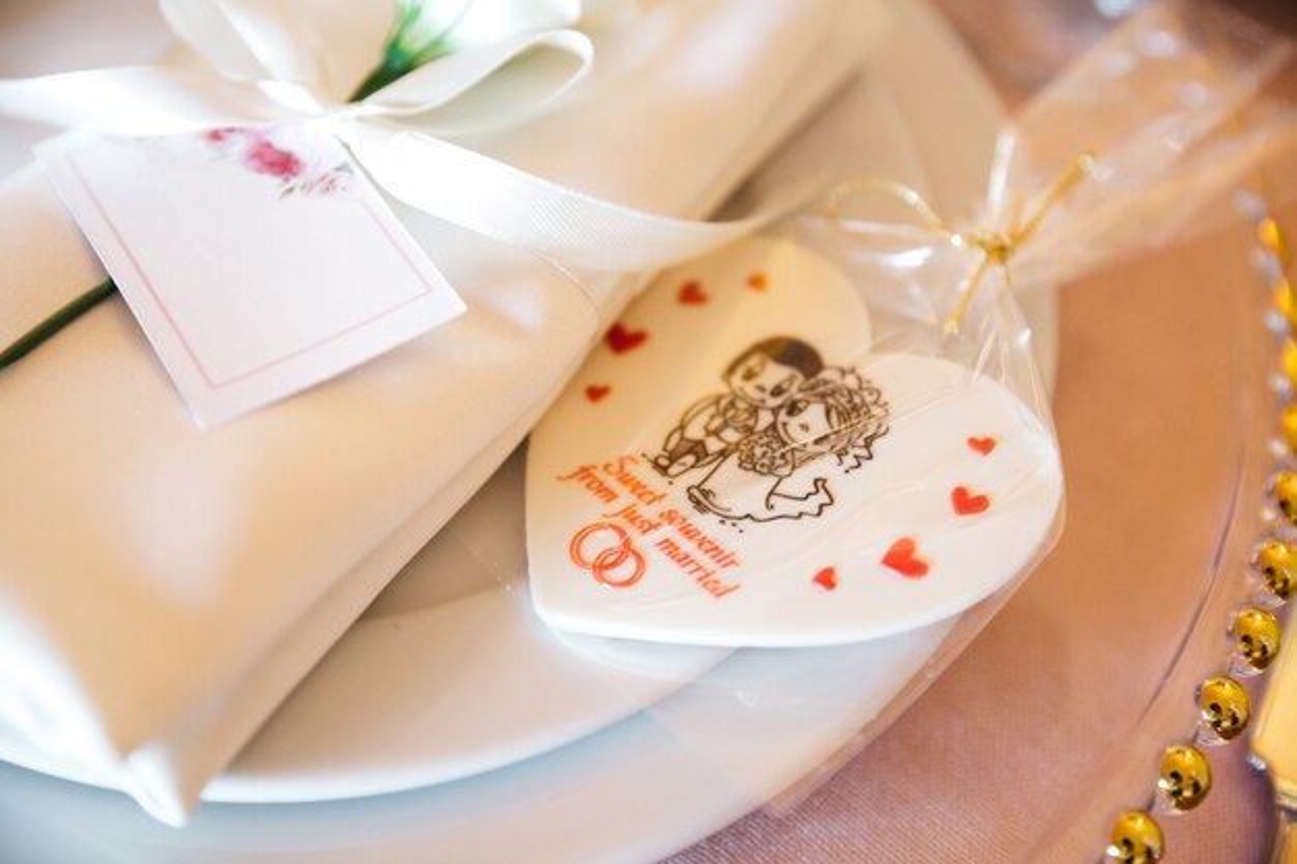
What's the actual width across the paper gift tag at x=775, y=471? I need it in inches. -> 3.3
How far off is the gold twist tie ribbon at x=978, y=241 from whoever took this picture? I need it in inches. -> 13.0
